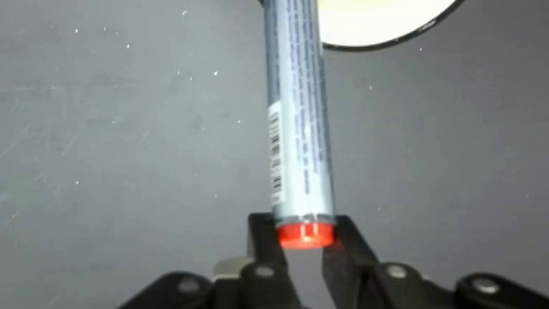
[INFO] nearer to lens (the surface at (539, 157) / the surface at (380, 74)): The surface at (380, 74)
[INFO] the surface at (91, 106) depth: 0.32 m
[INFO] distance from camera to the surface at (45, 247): 0.38 m
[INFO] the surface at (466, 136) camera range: 0.37 m
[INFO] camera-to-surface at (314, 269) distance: 0.42 m
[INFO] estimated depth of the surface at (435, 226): 0.41 m
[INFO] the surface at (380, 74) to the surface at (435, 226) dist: 0.14 m
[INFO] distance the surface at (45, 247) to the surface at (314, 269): 0.21 m
